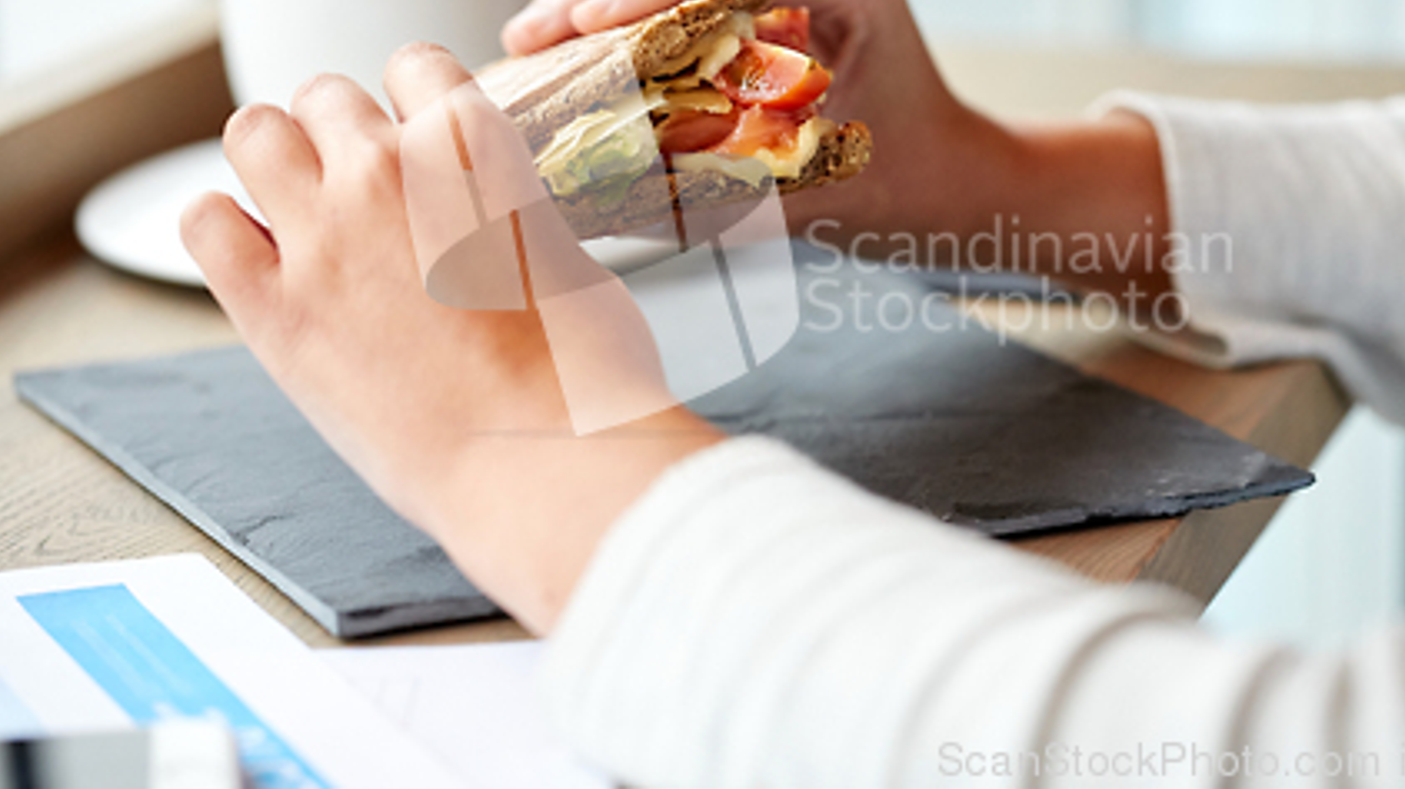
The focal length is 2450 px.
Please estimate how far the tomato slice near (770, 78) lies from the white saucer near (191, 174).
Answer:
Around 238 millimetres
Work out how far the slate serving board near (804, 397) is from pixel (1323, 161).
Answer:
Around 164 millimetres
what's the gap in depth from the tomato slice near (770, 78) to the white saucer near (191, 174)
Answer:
Around 164 millimetres
